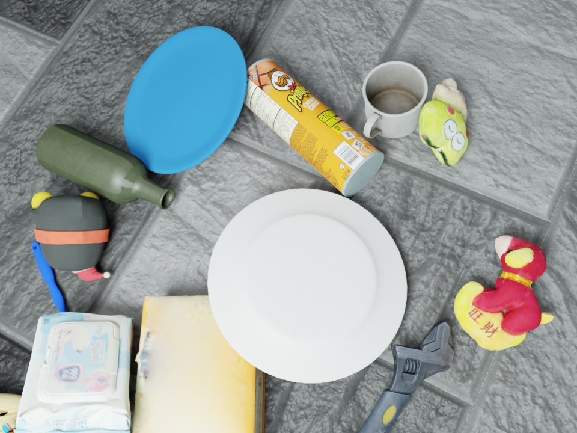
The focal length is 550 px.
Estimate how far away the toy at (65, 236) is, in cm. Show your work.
Edge pixels: (86, 192), (86, 281)
Physical span ≈ 12.0 cm
Apparent span = 281 - 192 = 89 px
Depth = focal length · physical span / apparent span = 550 · 12.0 / 89 = 74.2 cm
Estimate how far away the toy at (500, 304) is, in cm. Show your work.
Edge pixels: (503, 235), (503, 349)
Physical span ≈ 13.5 cm
Apparent span = 349 - 235 = 114 px
Depth = focal length · physical span / apparent span = 550 · 13.5 / 114 = 65.1 cm
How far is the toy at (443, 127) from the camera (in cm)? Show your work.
Edge pixels: (443, 79), (448, 166)
Physical span ≈ 11.4 cm
Apparent span = √((448 - 443)² + (166 - 79)²) = 87 px
Depth = focal length · physical span / apparent span = 550 · 11.4 / 87 = 72.1 cm
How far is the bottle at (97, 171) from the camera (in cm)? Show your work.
Edge pixels: (39, 138), (172, 202)
Physical span ≈ 20.8 cm
Apparent span = √((172 - 39)² + (202 - 138)²) = 148 px
Depth = focal length · physical span / apparent span = 550 · 20.8 / 148 = 77.3 cm
